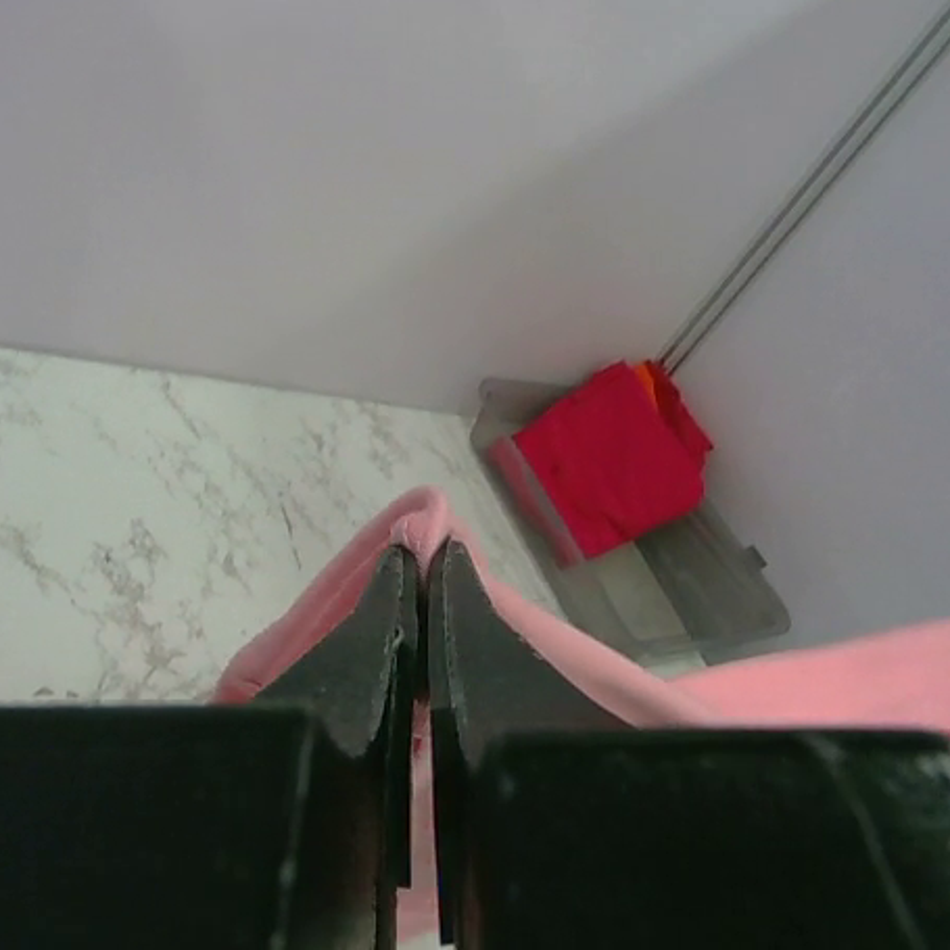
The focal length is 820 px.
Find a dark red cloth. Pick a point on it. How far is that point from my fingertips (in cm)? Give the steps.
Where the fingertips would meet: pixel (424, 555), depth ≈ 14.9 cm
Dark red cloth: pixel (619, 475), depth ≈ 106.9 cm
Forward = object depth - fingertip depth = 106.9 - 14.9 = 92.0 cm
Right of the fingertips ≈ 24.4 cm
Down from the fingertips ≈ 1.0 cm
Total distance = √(forward² + right² + down²) = √(92.0² + 24.4² + 1.0²) = 95.2 cm
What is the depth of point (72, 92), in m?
0.679
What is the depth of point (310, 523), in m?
0.867
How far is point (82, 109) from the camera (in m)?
0.692
